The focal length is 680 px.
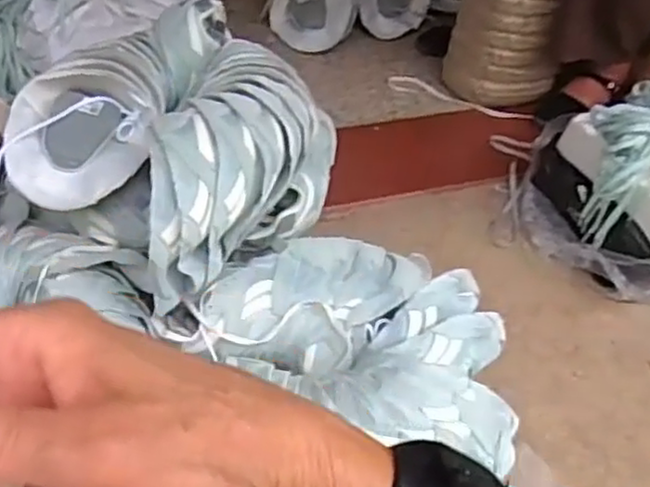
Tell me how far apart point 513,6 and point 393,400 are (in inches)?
33.26

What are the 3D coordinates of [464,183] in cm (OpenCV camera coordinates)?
(22.6, -10.1, 123.4)

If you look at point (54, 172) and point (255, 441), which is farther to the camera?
point (54, 172)

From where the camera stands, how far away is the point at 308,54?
1.531 m

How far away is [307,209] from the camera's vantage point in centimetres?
86.5

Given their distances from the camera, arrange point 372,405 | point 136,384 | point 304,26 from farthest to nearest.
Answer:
point 304,26, point 372,405, point 136,384

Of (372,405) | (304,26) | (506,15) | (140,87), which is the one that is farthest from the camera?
(304,26)

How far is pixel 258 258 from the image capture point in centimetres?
84.7

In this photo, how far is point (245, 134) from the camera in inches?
29.01

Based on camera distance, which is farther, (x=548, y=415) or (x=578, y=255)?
(x=578, y=255)

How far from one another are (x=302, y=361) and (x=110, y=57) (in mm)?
447

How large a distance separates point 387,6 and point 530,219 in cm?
69.5

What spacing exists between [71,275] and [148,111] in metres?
0.216

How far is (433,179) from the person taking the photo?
1246 millimetres

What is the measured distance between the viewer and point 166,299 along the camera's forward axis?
2.383ft

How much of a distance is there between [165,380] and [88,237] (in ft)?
2.204

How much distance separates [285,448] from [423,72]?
4.465ft

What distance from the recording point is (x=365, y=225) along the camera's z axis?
1.124m

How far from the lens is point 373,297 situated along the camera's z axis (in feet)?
2.777

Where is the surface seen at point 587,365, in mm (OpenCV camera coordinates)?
(357, 175, 1041)

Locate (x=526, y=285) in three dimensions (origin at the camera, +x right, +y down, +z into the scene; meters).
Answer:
(0.294, 0.066, 1.108)

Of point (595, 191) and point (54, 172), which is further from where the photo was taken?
point (595, 191)

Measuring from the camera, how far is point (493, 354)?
0.856 metres
